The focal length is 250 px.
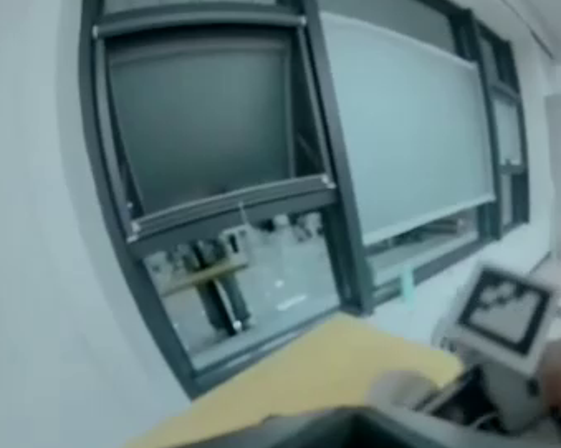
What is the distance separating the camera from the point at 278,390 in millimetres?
407

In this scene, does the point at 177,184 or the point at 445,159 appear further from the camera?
the point at 445,159

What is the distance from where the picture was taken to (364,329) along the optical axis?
1.680ft

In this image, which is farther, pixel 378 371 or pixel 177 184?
pixel 177 184

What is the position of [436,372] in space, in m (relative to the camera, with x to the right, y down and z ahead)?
(0.248, 0.241, 0.305)

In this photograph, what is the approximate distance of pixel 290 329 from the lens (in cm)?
120.2

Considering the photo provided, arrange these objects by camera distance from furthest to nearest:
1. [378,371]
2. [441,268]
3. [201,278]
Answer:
[201,278] > [441,268] > [378,371]

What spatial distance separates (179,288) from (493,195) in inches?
100.58

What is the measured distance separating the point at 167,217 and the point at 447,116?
69.16 inches

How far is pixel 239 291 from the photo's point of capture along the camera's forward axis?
2176mm

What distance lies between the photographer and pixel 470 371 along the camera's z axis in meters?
0.113

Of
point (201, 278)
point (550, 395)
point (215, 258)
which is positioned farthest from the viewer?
point (215, 258)

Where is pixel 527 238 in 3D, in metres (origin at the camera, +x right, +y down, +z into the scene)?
(2.120, 0.009, 1.530)

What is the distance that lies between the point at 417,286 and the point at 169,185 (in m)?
1.436

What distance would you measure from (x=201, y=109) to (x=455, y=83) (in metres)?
1.704

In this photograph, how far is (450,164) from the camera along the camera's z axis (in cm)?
147.2

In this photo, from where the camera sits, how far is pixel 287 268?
2.894 metres

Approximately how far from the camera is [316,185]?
3.595ft

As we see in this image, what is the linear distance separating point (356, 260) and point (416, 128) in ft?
2.990

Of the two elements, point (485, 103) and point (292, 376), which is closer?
point (292, 376)

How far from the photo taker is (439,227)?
2.562 metres

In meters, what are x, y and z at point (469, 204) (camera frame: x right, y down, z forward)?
(1.379, -0.218, 1.552)

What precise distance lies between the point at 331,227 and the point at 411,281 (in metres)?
0.527
